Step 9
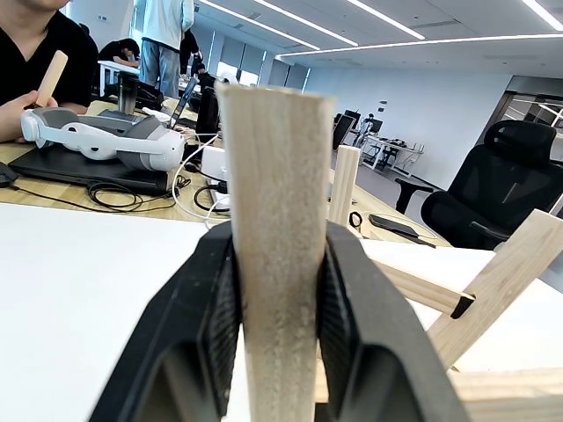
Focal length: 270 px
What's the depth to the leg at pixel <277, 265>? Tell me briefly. Close to 7.0 cm.
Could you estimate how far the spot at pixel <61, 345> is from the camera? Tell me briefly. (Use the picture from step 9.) It's roughly 24.0 cm from the lens.
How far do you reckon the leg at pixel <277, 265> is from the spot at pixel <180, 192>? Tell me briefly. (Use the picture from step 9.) approx 58.4 cm
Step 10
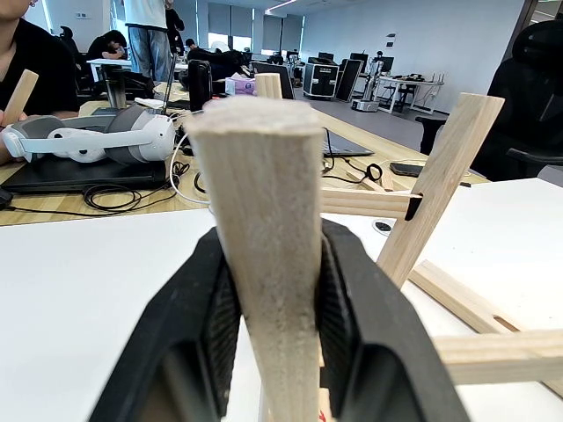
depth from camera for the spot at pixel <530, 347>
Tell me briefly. Around 9.2 cm.
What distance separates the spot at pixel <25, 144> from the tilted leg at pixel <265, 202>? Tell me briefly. About 61.1 cm apart.
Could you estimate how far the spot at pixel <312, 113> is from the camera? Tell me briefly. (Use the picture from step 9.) That's 6.1 cm.
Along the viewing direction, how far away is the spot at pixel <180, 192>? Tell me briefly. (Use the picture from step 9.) That's 60.5 cm.
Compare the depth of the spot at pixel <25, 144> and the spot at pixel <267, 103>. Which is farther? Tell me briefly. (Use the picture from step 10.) The spot at pixel <25, 144>, I'd say.
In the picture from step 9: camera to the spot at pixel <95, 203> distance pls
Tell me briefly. I'd estimate 46.6 cm.
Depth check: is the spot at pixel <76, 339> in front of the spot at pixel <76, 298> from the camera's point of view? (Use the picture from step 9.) Yes
